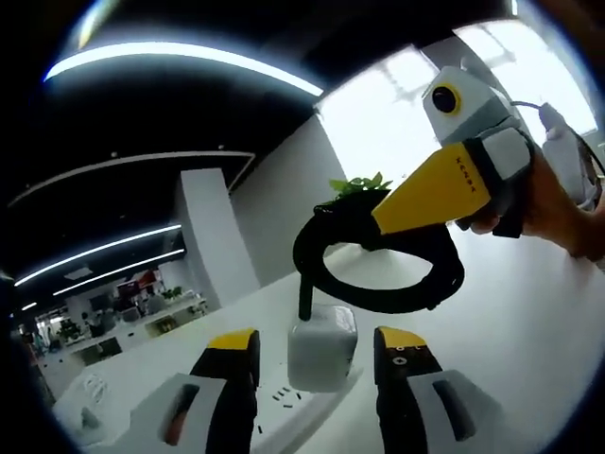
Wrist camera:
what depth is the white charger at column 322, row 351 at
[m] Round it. About 0.09 m.
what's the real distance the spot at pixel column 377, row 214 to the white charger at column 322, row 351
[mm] About 71 mm.
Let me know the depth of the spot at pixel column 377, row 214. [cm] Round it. About 7 cm.
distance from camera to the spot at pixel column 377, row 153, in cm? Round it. About 206 cm.
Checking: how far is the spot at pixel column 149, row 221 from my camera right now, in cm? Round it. About 327 cm.
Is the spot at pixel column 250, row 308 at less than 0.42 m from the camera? No.
